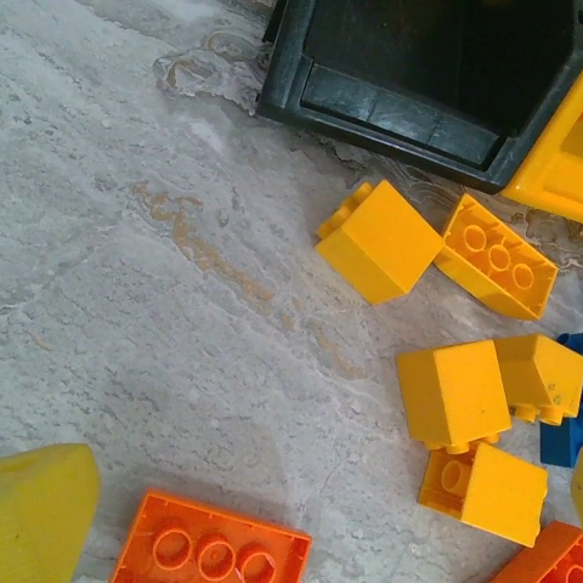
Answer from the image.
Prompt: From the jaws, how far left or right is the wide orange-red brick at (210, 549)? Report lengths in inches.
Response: Approximately 1.7 in to the left.

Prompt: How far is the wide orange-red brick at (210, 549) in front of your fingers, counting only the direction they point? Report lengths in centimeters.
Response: 4.4 cm from the fingertips.

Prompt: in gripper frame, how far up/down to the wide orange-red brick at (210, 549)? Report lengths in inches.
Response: Go 3.3 in down.

